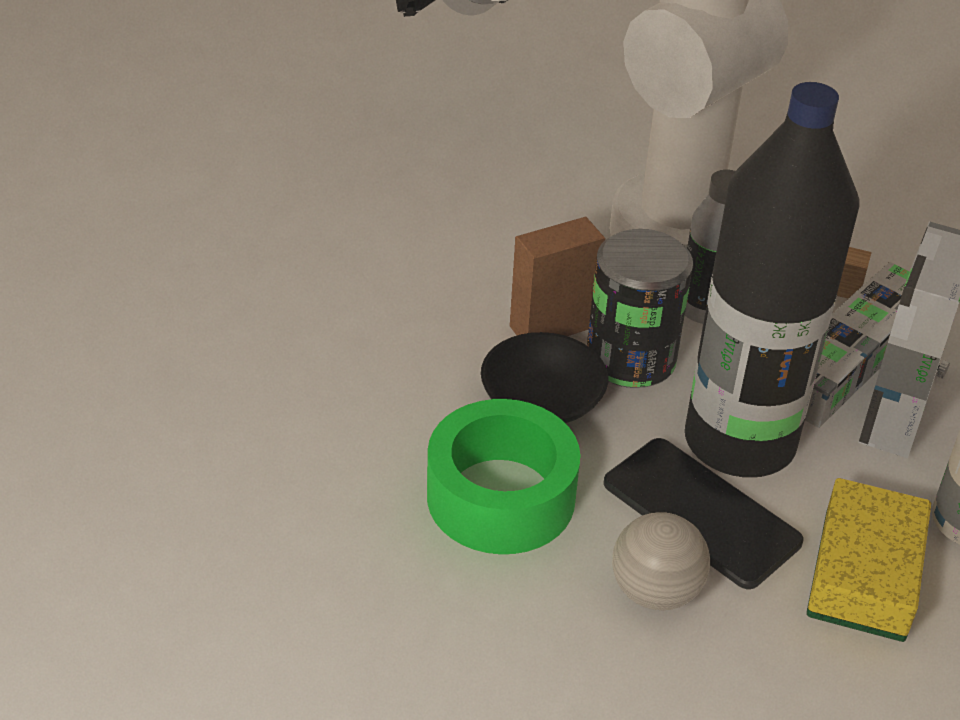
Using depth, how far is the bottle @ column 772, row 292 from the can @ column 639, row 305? 14.8 centimeters
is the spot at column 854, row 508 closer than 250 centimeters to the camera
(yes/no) Yes
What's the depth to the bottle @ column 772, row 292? 101.6 centimeters
